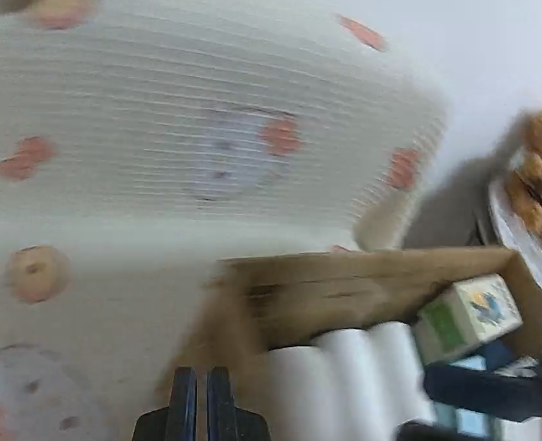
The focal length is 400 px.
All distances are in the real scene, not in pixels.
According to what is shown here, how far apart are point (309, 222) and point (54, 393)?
34.2cm

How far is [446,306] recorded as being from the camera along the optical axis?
283 millimetres

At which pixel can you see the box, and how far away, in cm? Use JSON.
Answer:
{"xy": [344, 281], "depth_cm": 22.4}

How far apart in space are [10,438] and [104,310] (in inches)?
5.67

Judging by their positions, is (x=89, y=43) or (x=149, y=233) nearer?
(x=89, y=43)

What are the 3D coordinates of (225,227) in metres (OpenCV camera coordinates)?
(-0.051, 0.007, 0.440)

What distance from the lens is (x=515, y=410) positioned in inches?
5.19

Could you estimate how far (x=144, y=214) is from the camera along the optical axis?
0.396 meters

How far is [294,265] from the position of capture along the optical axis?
19.6 centimetres

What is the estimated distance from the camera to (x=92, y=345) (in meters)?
0.303

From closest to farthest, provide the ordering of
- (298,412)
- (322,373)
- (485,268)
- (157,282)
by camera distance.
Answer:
(298,412) < (322,373) < (485,268) < (157,282)

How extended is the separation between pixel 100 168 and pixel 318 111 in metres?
0.203

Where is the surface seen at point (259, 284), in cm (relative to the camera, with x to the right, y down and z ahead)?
(-0.6, 3.1, 19.4)

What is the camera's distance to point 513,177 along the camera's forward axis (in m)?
0.764

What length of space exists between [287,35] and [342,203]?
23.4cm

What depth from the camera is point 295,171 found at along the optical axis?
412mm

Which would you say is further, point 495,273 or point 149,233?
point 149,233

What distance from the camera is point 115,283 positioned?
13.73 inches
